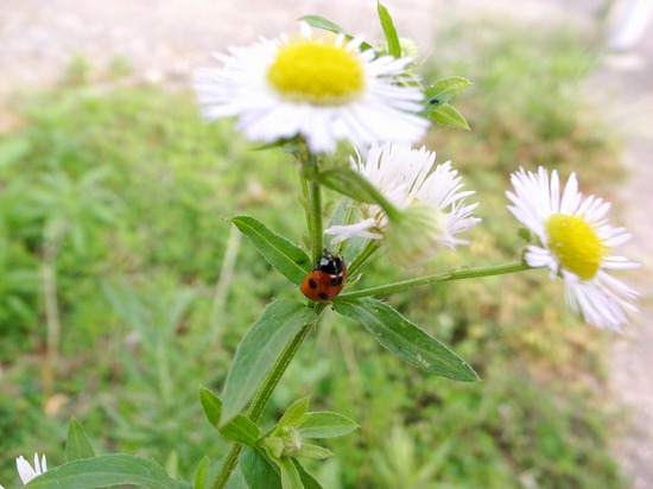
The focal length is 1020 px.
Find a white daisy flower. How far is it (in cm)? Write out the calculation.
Pixel: (314, 91)
Opposite edges: (197, 82), (420, 101)
Span in pixels = sqrt((420 - 197)**2 + (101 - 82)**2) = 224 px
Physical span ~ 2.6 cm
Distance from the camera = focal length * physical span / span in pixels = 1020 * 2.6 / 224 = 11.8 cm
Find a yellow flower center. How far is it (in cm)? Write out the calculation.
Pixel: (316, 72)
Opposite edges: (270, 68), (363, 78)
Span in pixels = sqrt((363 - 270)**2 + (78 - 68)**2) = 94 px
Physical span ~ 1.1 cm
Distance from the camera = focal length * physical span / span in pixels = 1020 * 1.1 / 94 = 11.9 cm
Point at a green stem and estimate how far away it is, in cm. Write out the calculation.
Pixel: (437, 279)
Opposite edges: (340, 296), (527, 265)
Span in pixels = sqrt((527 - 340)**2 + (296 - 265)**2) = 190 px
Physical span ~ 2.4 cm
Distance from the camera = focal length * physical span / span in pixels = 1020 * 2.4 / 190 = 12.9 cm
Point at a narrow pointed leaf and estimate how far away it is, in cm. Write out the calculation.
Pixel: (405, 338)
Opposite edges: (342, 299), (475, 380)
Span in pixels = sqrt((475 - 342)**2 + (380 - 299)**2) = 156 px
Physical span ~ 2.0 cm
Distance from the camera = focal length * physical span / span in pixels = 1020 * 2.0 / 156 = 13.1 cm
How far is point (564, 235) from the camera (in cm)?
12.9
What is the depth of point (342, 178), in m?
0.114
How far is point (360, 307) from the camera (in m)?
0.133
